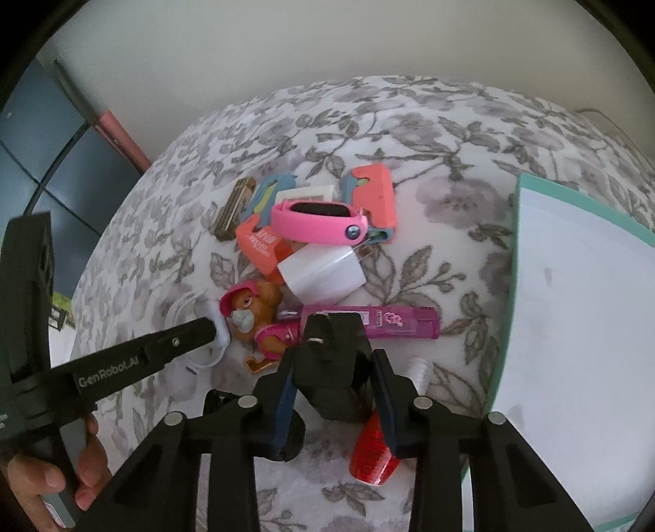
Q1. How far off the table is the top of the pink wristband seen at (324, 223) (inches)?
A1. It reaches 2.4 in.

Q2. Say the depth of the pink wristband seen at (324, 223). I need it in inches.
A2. It's roughly 5.0 in from the lens.

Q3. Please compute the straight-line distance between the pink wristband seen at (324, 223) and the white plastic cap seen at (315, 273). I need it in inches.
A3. The distance is about 1.1 in.

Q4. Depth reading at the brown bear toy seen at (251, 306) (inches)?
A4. It's about 6.0 in away.

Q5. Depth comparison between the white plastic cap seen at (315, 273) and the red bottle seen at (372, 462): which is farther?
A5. It's the white plastic cap.

